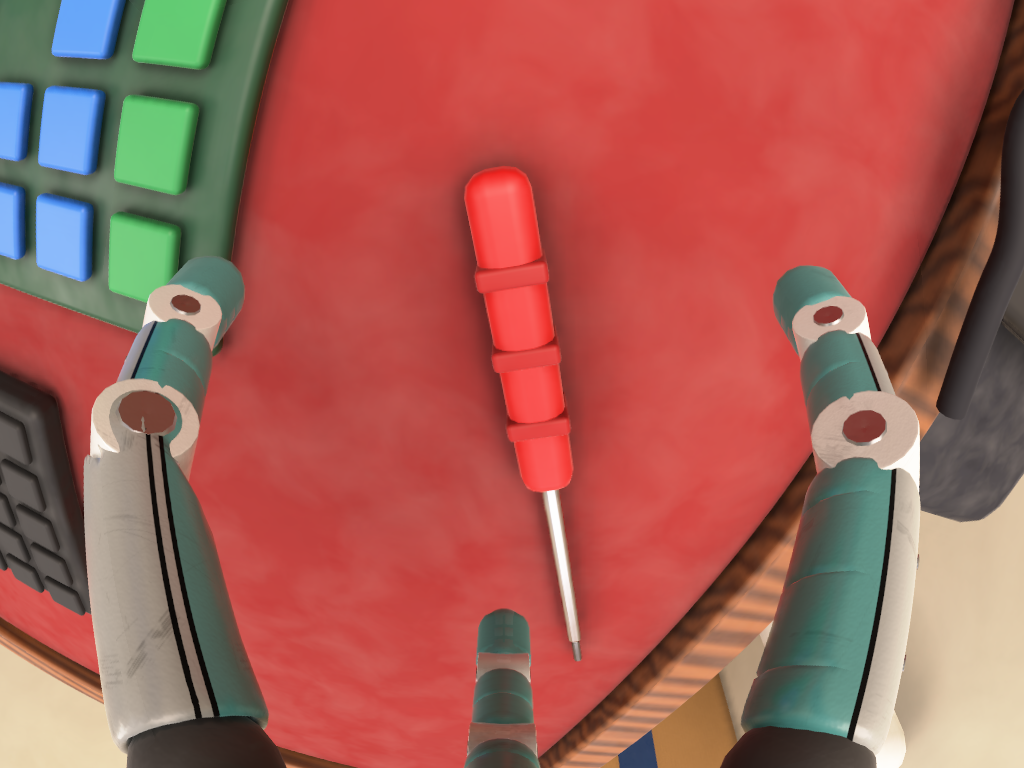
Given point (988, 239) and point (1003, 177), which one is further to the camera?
point (988, 239)

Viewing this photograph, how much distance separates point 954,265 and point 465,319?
0.213 m

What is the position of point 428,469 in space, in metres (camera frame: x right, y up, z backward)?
(-0.038, -0.039, -0.234)

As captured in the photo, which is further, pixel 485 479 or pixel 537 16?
pixel 485 479

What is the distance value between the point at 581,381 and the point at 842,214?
0.129 m

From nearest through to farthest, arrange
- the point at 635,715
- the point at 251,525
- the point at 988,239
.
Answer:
the point at 988,239
the point at 251,525
the point at 635,715

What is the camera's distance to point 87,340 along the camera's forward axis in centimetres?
20.1

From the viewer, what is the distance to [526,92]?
159 mm

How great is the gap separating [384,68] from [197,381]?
13.0 centimetres

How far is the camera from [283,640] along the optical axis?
0.311m

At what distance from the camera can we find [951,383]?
0.549 feet

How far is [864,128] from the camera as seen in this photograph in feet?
0.517

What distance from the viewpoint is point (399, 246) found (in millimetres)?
185

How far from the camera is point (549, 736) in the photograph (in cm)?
37.9

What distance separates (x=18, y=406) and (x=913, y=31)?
456 mm

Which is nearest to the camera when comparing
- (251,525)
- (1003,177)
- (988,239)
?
(1003,177)

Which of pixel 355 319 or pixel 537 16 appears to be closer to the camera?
pixel 537 16

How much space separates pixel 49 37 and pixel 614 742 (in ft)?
1.823

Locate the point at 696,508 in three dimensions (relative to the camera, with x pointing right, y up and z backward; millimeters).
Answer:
(92, -62, -247)

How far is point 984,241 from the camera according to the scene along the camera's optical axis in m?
0.157

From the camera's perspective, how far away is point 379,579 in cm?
27.3

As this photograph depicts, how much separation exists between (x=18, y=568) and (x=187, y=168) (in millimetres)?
349

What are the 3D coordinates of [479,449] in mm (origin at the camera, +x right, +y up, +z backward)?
(-14, -29, -229)
